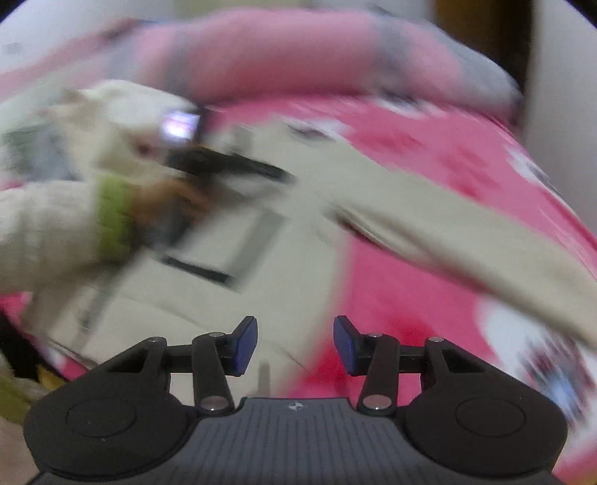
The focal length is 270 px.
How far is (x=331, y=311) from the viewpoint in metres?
0.248

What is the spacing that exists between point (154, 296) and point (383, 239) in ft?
0.857

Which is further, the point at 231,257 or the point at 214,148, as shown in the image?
the point at 214,148

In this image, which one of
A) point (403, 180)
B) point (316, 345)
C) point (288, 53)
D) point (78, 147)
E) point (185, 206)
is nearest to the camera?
point (316, 345)

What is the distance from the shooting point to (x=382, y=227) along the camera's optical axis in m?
0.321

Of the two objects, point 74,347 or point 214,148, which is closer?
point 74,347

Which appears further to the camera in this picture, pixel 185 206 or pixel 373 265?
pixel 185 206

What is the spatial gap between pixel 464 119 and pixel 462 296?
661 millimetres

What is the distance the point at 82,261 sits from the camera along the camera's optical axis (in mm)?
285

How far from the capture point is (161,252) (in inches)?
12.36

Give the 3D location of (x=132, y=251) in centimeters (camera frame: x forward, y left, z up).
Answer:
(32.0, 21.6, 0.5)

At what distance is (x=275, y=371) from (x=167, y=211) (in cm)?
24.3

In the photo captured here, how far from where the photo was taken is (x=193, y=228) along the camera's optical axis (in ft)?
1.126

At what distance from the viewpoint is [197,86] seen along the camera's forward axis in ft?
2.363

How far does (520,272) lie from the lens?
0.852ft

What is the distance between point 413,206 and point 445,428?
34.6 cm

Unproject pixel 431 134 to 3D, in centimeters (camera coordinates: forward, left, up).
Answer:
(54.7, -31.1, 27.9)

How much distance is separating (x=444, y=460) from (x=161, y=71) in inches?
39.24

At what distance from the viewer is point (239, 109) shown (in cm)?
71.0

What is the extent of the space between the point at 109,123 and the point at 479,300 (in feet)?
2.477

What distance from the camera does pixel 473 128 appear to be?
58.3 cm

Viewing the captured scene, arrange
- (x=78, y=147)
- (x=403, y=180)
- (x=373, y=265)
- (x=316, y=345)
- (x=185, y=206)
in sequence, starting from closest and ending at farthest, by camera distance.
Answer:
(x=316, y=345), (x=373, y=265), (x=185, y=206), (x=403, y=180), (x=78, y=147)

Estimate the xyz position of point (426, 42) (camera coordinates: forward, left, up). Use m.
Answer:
(0.629, -0.418, 0.689)
